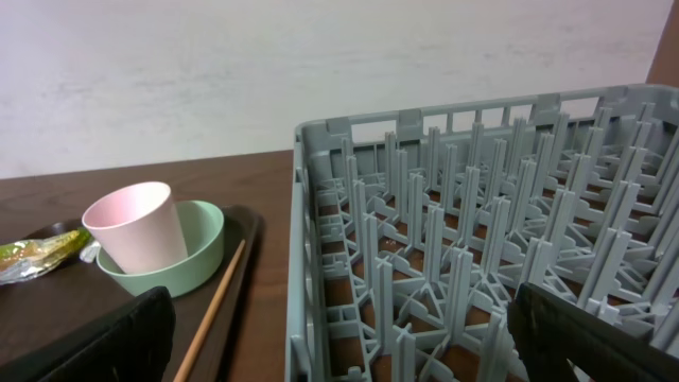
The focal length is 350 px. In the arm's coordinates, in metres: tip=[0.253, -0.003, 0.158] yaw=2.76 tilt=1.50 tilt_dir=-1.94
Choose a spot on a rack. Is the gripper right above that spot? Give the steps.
Rack: at (479, 212)
Where the gripper would land: below the image
Offset right in the image ≈ 0.135 m
Offset up in the image ≈ 0.244 m
Image right, in the arm's axes = (cos(yaw), sin(yaw)) = (cos(2.76), sin(2.76)) = (-0.928, 0.372)
Image up, in the arm's axes = (-sin(yaw), cos(yaw)) = (-0.372, -0.928)
Move = offset right · image right + offset up · image up = 0.135 · (-0.928, 0.372) + 0.244 · (-0.372, -0.928) = (-0.216, -0.176) m
Goal = tip + move = (0.253, -0.003) + (-0.216, -0.176) = (0.037, -0.179) m
Distance to move = √((-0.216)² + (-0.176)²) = 0.279 m
Lined up (within 0.02 m)? 0.279 ≥ 0.02, so no
